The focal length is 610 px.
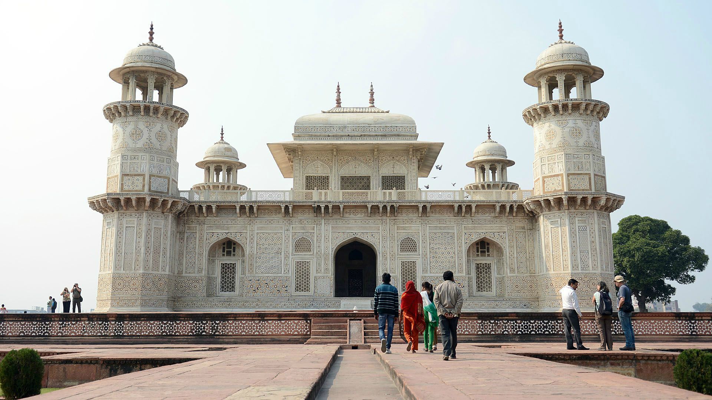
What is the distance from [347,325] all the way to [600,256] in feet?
37.3

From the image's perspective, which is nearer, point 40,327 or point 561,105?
point 40,327

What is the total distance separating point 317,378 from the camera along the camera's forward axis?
19.6 ft

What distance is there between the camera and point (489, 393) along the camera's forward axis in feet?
15.9

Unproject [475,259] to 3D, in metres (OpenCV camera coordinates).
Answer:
(4.72, 2.37, 24.34)

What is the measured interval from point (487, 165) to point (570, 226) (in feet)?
42.6

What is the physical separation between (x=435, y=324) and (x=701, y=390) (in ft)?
14.3

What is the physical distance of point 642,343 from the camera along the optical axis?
46.2ft

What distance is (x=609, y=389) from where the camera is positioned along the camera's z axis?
4992 mm

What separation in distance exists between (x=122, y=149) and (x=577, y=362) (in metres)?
18.2

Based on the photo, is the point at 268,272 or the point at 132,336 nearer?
the point at 132,336

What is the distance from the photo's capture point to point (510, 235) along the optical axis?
78.8 feet

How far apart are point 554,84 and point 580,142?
3209 millimetres

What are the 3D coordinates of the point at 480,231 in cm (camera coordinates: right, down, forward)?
(486, 124, 2406)

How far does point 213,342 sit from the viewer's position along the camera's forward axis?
14.2m

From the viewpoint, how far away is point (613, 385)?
527 cm

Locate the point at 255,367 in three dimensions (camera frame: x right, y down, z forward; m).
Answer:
(-1.18, 1.97, 7.23)

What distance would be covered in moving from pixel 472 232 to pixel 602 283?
13.1 m

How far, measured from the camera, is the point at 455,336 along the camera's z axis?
29.2 ft

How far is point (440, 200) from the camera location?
941 inches

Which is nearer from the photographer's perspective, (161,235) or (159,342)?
(159,342)

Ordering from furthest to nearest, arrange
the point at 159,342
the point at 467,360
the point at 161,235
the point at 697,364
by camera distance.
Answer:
1. the point at 161,235
2. the point at 159,342
3. the point at 467,360
4. the point at 697,364

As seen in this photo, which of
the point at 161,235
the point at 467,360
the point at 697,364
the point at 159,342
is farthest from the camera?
the point at 161,235
